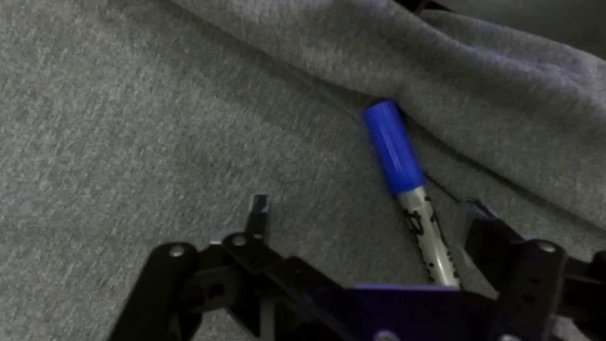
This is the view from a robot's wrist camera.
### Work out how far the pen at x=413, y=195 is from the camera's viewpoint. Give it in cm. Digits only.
17.3

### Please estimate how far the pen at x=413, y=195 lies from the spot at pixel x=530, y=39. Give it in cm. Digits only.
9.9

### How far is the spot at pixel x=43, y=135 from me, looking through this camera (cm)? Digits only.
18.4

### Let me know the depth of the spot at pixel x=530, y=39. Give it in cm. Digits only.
17.6

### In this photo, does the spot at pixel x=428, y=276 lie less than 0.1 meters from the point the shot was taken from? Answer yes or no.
No

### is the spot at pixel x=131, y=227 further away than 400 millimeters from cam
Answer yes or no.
No

